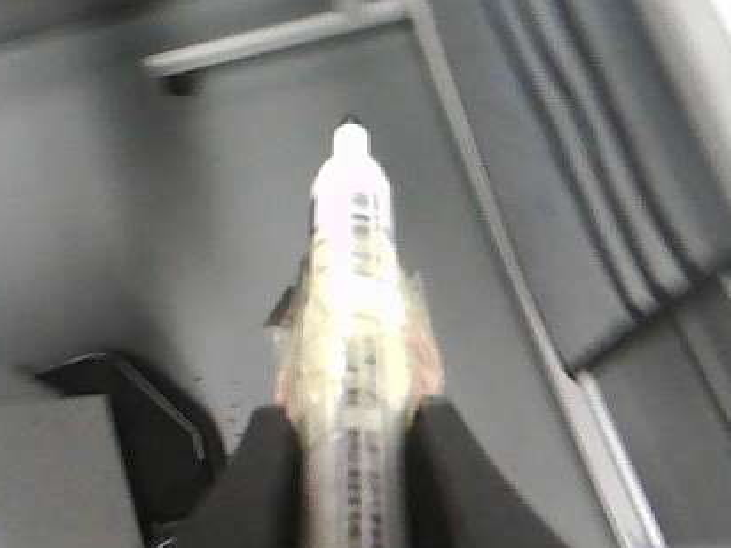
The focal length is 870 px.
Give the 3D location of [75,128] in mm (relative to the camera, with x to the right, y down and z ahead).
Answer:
(-406, -204, 1206)

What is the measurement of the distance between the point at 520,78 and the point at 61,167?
0.809 metres

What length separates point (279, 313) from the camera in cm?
15.9

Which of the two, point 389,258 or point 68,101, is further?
point 68,101

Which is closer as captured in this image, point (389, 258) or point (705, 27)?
point (389, 258)

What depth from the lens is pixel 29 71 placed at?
122.6cm

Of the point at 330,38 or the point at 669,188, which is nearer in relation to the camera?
the point at 669,188

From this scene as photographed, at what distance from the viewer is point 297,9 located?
125.3cm

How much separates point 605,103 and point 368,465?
0.408 metres

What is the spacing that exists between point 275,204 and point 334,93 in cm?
18.7

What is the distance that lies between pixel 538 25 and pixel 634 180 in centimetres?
12.1

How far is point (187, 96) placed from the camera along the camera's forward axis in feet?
4.009

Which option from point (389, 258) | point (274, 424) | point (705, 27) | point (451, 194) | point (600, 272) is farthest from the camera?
point (451, 194)

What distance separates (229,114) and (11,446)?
2.066 feet

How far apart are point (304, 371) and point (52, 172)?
3.802ft

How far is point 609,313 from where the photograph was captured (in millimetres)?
545

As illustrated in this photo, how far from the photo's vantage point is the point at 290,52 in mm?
1241

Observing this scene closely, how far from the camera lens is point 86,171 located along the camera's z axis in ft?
3.900

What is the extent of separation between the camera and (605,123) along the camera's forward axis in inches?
18.80

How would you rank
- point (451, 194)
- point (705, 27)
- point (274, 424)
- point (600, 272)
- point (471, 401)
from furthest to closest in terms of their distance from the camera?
point (451, 194), point (471, 401), point (600, 272), point (705, 27), point (274, 424)

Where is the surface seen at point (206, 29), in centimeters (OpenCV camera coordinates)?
(-23.1, -35.6, 124.6)

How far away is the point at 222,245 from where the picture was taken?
1.162m

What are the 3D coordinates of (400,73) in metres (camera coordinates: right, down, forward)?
(0.050, -0.287, 1.232)
